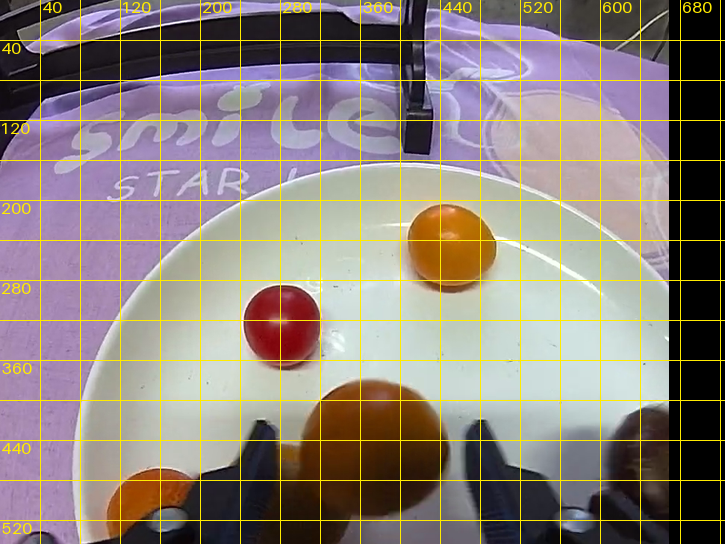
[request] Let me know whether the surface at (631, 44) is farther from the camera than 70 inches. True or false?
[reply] false
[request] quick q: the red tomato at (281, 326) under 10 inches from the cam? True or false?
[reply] true
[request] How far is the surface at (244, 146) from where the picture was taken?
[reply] approximately 10.7 inches
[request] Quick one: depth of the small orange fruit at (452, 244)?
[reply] approximately 7.3 inches
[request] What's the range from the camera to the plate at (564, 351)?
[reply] approximately 7.2 inches
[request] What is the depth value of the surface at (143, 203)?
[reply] approximately 9.6 inches
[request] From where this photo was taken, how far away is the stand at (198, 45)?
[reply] approximately 11.8 inches
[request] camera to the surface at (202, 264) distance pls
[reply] approximately 7.5 inches
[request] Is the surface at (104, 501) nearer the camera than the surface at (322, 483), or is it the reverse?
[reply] the surface at (322, 483)
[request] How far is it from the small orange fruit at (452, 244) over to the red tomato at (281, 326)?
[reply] approximately 3.0 inches
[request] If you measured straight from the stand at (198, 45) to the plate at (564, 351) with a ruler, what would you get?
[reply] approximately 12.1 inches
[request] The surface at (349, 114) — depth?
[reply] approximately 11.6 inches
